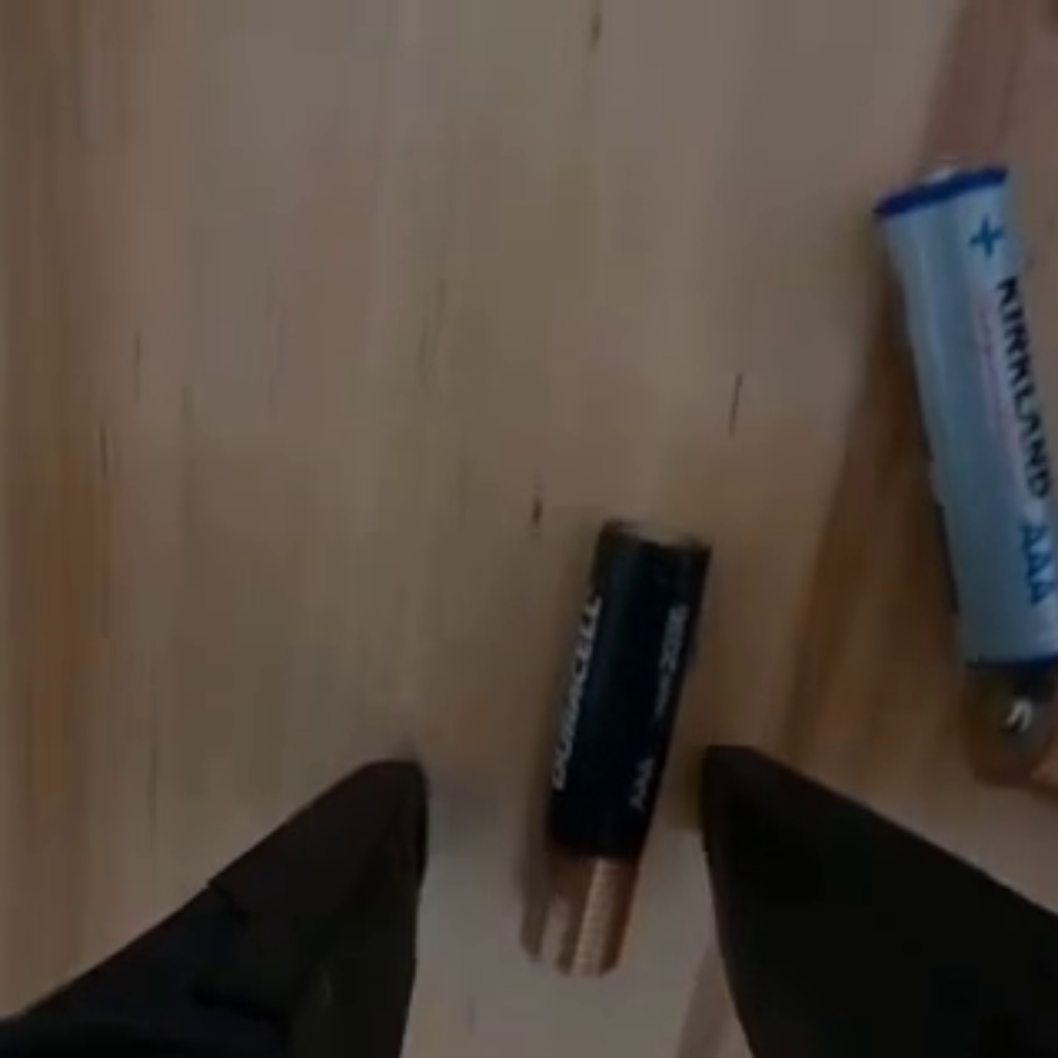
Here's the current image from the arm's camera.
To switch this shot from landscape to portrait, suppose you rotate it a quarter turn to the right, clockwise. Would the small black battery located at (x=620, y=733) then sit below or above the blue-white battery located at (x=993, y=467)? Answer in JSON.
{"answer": "above"}
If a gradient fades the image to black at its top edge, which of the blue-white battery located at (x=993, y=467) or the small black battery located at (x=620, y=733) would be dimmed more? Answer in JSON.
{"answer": "the blue-white battery"}
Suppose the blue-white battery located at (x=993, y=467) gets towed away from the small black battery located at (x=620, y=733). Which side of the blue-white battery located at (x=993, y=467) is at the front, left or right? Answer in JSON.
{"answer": "right"}
